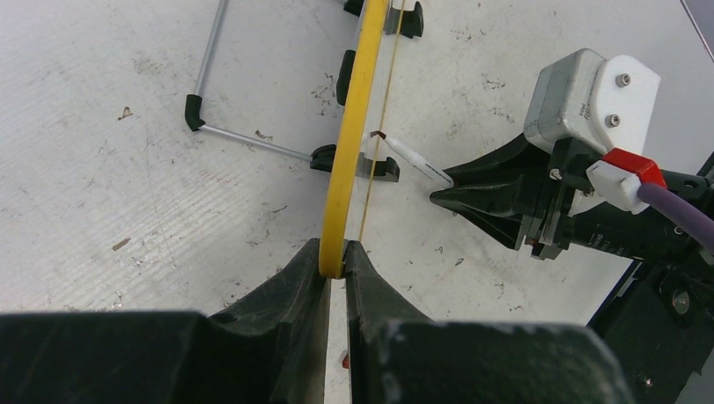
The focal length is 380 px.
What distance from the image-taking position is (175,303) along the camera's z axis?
0.876 ft

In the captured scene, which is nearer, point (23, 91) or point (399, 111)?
point (23, 91)

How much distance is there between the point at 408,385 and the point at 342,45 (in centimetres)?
33.9

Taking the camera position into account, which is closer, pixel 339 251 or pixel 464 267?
pixel 339 251

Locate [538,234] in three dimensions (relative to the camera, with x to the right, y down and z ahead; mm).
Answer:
(115, 21, 243)

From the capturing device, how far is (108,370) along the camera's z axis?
0.101 ft

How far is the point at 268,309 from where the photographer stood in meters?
0.079

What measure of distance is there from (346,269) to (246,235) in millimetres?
196

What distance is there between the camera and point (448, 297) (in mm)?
348

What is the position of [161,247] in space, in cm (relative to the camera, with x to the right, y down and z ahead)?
(-13.9, 3.3, 26.7)

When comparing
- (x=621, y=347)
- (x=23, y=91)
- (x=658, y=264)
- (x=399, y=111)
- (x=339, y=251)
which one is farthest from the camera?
(x=621, y=347)

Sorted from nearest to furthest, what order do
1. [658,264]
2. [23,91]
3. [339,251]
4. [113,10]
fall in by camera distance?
[339,251] → [658,264] → [23,91] → [113,10]

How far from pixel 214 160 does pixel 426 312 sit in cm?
22.0

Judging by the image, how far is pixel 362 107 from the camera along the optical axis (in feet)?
0.316

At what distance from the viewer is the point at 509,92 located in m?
0.397

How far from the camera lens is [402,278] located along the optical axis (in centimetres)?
33.3

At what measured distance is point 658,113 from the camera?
1.582ft

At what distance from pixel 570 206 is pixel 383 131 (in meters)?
0.176

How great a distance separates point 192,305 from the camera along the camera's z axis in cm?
27.0

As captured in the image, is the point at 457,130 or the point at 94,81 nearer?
the point at 94,81

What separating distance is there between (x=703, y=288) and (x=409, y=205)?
1.340 ft

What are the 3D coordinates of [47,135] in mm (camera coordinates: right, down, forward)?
(-208, -45, 249)

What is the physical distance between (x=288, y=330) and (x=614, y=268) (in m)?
0.474
